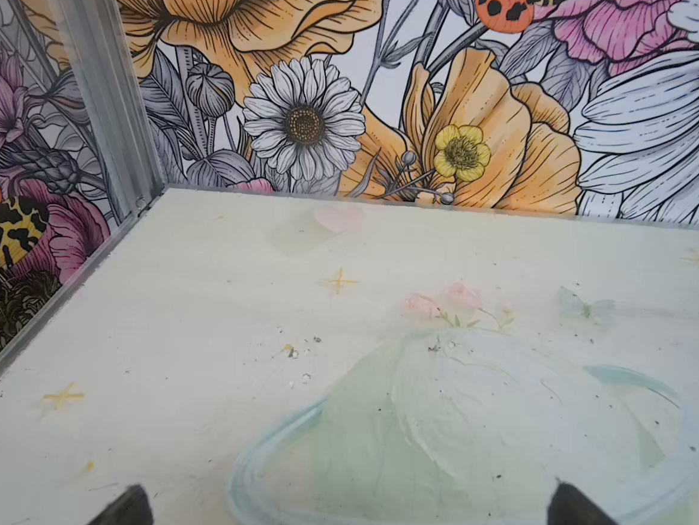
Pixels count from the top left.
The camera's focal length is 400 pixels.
Input: How far into the scene is pixel (x=531, y=334), counting from the camera? (Unit: centimetres) A rough figure will do. Format: JSON
Output: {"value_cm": 29}
Input: How far is pixel (x=7, y=81) from me, looking through this camera? (Unit: centimetres) A rough figure will do. Format: JSON
Output: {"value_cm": 32}
Input: Is pixel (x=624, y=400) further back in the scene than pixel (x=341, y=140)? Format: JSON
Output: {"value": false}
Input: In the actual world, pixel (x=423, y=419) is how far from pixel (x=285, y=513)? (Unit: centimetres) A rough figure will do. Format: JSON
Output: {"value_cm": 9}
Input: Please tell me the depth of pixel (x=285, y=513) as seen from the camera. (Unit: centimetres) A rough figure will do. Format: JSON
Output: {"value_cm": 19}
Input: distance camera pixel (x=423, y=419)
(Unit: centimetres) A rough figure will do. Format: JSON
Output: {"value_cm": 24}
Input: Check whether the distance from the camera to pixel (x=541, y=181) exceeds 27 cm. Format: JSON
Output: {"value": true}
Input: Any idea how far pixel (x=7, y=81) is from pixel (x=624, y=400)? (Unit: centimetres) A rough figure will do. Format: JSON
Output: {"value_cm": 49}
